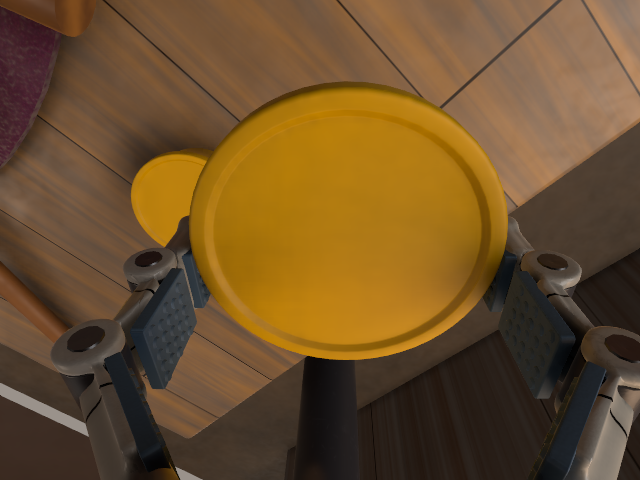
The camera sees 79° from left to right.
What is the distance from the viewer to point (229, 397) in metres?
0.618

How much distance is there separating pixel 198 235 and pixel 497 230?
0.087 meters

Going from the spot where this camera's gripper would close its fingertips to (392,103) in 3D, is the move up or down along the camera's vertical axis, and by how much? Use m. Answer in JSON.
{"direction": "up", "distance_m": 0.036}

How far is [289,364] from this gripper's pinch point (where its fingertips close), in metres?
0.471

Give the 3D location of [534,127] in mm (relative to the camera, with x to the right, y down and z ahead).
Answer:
(209, -109, 375)

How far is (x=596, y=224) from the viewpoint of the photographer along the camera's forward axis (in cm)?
125.9

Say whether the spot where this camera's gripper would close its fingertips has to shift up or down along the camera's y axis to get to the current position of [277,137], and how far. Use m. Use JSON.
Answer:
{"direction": "up", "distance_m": 0.030}

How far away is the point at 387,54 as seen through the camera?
34.7 cm

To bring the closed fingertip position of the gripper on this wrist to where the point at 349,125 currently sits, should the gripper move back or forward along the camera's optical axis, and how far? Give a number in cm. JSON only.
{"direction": "back", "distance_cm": 4.2}

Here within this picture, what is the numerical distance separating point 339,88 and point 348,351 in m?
0.089

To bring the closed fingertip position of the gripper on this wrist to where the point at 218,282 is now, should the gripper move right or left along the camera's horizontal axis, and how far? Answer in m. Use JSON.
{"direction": "left", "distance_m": 0.041}

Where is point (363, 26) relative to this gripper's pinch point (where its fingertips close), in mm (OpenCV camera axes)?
(29, -189, 197)

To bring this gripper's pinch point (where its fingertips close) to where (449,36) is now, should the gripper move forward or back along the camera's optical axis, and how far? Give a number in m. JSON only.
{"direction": "forward", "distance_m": 0.198}

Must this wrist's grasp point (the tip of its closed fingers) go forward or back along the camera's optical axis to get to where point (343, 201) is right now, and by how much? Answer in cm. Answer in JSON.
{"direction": "back", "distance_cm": 3.1}

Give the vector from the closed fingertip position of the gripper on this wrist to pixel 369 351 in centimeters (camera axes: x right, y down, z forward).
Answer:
(0.9, 3.7, -0.3)

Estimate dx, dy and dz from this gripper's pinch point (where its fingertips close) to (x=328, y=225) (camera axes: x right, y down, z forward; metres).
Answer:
(-0.006, -0.007, -0.027)

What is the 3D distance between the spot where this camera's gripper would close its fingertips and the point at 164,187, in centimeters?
28.8

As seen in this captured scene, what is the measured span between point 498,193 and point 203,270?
0.293ft

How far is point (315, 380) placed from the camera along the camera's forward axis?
77.9 cm

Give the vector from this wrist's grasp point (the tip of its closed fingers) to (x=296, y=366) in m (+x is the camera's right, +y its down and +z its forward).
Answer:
(-0.111, 0.550, 1.547)
